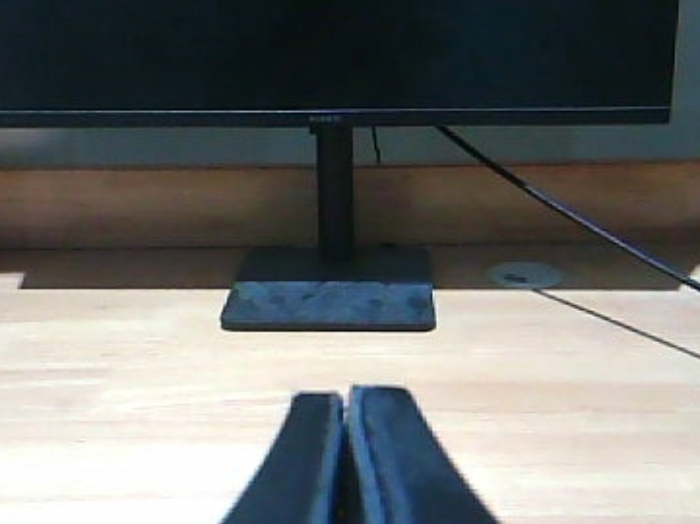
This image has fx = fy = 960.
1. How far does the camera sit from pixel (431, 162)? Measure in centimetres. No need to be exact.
I'd say 94 cm.
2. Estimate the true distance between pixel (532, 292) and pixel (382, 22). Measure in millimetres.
277 mm
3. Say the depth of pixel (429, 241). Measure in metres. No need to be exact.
About 0.96 m from the camera.
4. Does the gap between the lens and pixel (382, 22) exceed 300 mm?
Yes
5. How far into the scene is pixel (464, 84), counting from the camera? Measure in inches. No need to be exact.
Estimated at 30 in.
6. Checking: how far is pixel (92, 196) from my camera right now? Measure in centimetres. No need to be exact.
I'd estimate 94 cm.
